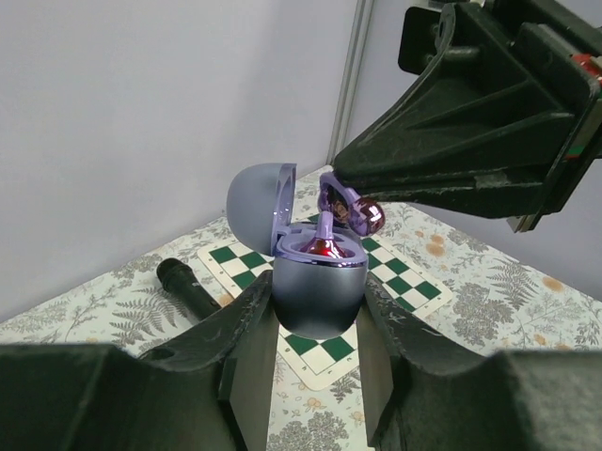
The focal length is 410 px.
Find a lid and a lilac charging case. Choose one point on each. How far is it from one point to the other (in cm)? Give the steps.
Lid: pixel (261, 192), depth ≈ 10.8 cm
Lilac charging case: pixel (319, 282), depth ≈ 10.8 cm
Difference across the image ≈ 2.9 cm
Depth difference = 10.8 - 10.8 = 0.0 cm
Straight-line distance = √(difference across the image² + depth difference²) = √(2.9² + 0.0²) = 2.9 cm
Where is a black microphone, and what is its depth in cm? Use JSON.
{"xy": [175, 272], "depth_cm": 60.3}
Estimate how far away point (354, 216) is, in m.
0.139
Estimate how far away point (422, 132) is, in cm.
15.2
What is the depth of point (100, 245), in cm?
61.0
